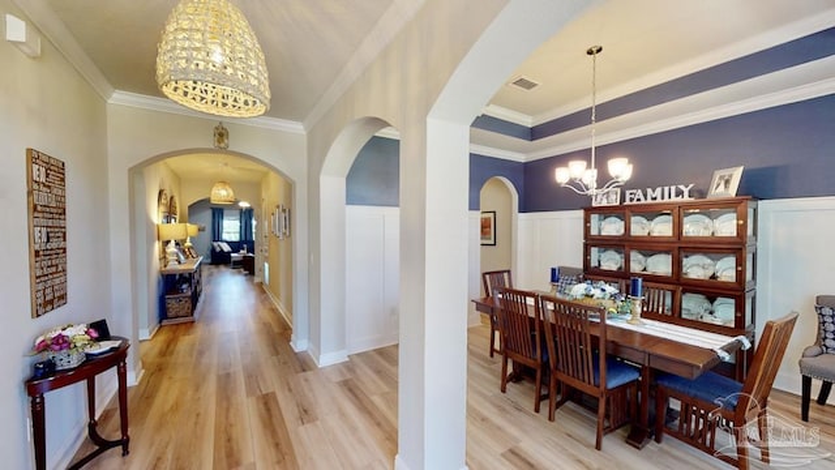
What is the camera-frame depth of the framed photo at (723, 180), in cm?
298.9
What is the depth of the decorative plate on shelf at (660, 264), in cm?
330.7
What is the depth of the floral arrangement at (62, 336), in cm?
180.7
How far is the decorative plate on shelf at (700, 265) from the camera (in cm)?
305.1
